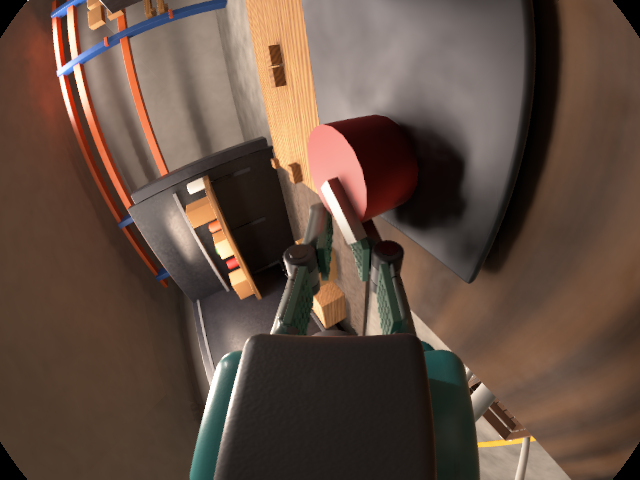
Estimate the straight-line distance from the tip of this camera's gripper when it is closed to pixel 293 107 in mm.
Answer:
1685

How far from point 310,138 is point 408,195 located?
57 mm

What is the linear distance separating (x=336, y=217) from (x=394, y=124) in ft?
0.173

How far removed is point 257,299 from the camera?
371.5 cm

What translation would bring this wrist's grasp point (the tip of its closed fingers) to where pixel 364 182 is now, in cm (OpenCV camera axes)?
(0.4, -1.7, -5.0)

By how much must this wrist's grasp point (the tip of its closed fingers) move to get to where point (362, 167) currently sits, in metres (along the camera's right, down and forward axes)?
(0.003, -0.022, -0.052)

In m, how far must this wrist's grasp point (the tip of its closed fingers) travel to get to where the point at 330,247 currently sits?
0.013

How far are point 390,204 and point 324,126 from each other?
4.7 cm

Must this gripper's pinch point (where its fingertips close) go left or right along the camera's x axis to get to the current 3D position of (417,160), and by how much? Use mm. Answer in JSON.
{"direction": "right", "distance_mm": 31}

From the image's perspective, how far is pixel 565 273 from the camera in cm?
5.1

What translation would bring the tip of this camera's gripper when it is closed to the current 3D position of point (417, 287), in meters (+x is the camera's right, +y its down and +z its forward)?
(0.057, 0.040, 0.018)

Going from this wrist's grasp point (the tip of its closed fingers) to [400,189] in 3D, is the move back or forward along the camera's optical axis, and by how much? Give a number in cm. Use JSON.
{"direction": "back", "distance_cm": 3.9}

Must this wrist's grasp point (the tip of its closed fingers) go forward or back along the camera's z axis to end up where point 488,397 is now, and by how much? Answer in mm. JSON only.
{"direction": "forward", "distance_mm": 169}

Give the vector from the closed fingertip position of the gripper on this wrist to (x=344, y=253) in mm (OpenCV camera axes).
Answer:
(235, 143, 2170)

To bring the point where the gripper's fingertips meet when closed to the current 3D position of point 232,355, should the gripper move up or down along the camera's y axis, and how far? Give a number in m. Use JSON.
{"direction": "down", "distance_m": 0.038}

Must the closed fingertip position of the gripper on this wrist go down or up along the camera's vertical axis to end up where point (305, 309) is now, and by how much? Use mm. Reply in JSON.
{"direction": "down", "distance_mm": 35}

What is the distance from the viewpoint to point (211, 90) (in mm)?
4123

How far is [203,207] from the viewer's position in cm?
249.9

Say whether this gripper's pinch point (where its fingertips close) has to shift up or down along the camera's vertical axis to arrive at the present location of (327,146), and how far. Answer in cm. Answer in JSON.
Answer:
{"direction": "up", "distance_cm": 3.7}

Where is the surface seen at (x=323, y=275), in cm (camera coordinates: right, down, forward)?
(0.2, 1.9, 11.9)
